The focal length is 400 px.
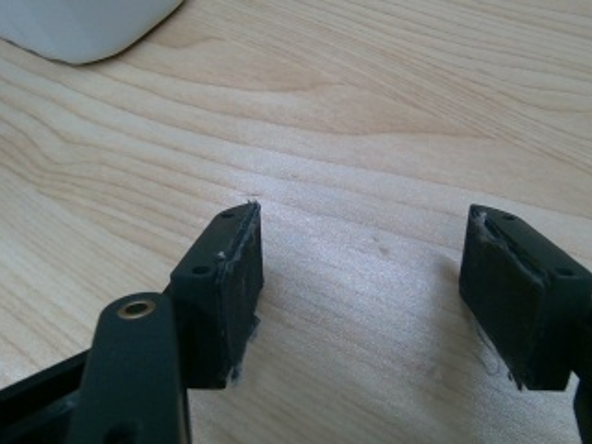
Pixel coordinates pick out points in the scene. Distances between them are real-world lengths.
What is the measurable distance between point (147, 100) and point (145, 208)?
45 mm

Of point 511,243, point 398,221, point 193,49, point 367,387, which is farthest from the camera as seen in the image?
point 193,49

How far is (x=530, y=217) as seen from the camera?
0.114 m

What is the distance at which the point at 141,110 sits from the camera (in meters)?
0.145

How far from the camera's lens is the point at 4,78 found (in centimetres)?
15.7

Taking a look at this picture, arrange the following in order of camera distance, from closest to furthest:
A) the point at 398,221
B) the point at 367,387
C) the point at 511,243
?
the point at 511,243
the point at 367,387
the point at 398,221

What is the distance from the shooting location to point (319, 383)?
0.316 feet

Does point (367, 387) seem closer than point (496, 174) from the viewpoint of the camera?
Yes

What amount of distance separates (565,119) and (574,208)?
0.120 ft

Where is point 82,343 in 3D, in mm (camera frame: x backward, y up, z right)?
(-106, -31, -54)

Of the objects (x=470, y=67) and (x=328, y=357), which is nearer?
(x=328, y=357)

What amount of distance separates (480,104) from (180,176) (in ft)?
0.343

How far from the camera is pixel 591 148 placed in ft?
0.408

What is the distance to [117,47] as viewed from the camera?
153 millimetres

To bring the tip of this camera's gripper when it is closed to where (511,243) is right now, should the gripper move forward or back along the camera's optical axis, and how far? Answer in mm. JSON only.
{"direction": "back", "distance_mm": 37}

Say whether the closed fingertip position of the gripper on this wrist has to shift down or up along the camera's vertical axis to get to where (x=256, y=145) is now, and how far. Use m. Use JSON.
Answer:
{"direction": "up", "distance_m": 0.032}

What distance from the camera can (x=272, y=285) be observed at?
0.359 feet

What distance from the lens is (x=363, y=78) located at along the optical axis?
14.6 centimetres

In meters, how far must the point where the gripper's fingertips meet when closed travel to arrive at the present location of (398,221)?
0.014

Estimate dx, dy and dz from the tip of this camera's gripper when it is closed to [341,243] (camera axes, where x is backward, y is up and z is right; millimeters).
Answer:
(-3, 0, -5)

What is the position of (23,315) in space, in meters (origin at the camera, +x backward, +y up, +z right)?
(-0.111, -0.024, -0.071)

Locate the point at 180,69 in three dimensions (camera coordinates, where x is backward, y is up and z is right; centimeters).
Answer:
(-15.4, 5.7, -4.3)

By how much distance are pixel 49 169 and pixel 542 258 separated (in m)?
0.141

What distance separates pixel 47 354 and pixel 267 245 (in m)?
0.061

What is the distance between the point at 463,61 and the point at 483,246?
97mm

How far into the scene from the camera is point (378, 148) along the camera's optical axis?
130mm

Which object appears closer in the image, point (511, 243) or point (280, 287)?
point (511, 243)
